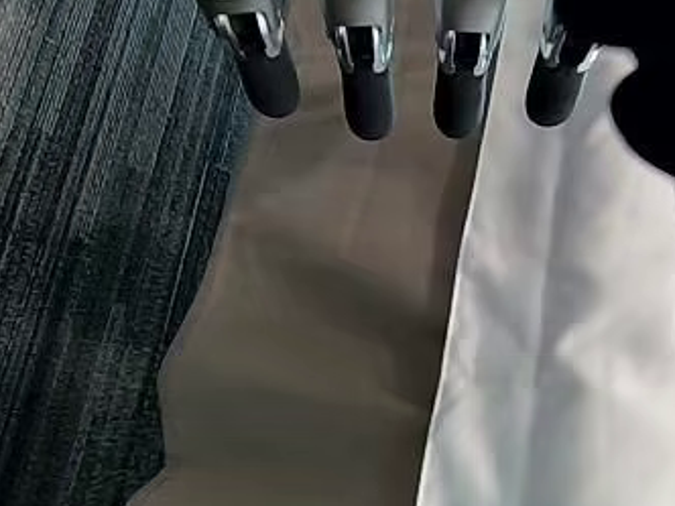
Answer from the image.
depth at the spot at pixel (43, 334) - 68.2 centimetres
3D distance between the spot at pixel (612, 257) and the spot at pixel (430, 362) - 10.7 centimetres
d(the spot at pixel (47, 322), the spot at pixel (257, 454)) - 40.0 centimetres
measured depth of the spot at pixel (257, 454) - 36.6 centimetres
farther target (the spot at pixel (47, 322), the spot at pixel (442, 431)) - the spot at pixel (47, 322)
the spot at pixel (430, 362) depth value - 32.2 centimetres
